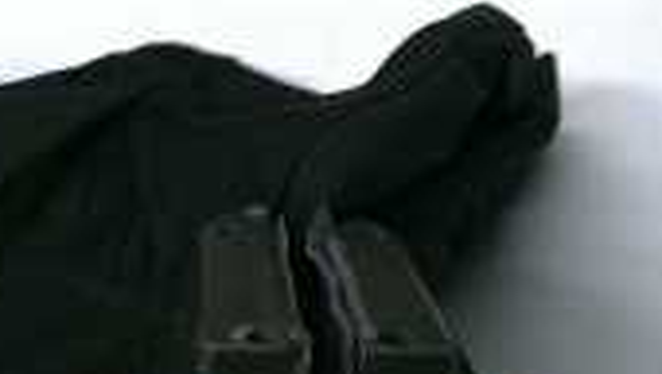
Query: Does the surface at 617,220 appear deeper in the image than the surface at 391,239? Write 1 for yes and 0 for no.
Result: 1
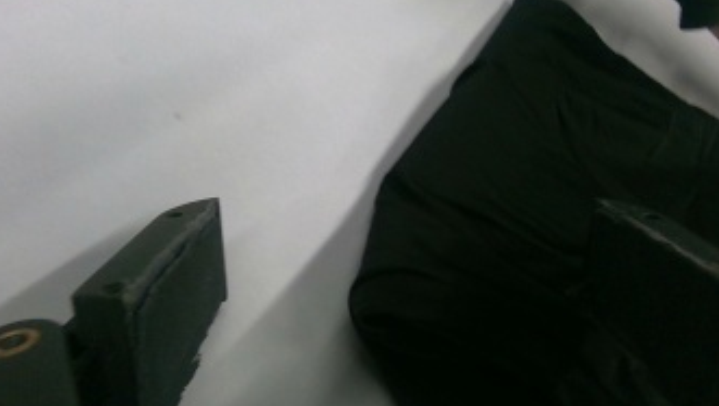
Query: Does the surface at 385,27 appear deeper in the image than the surface at 468,237? Write 1 for yes and 0 for no.
Result: 1
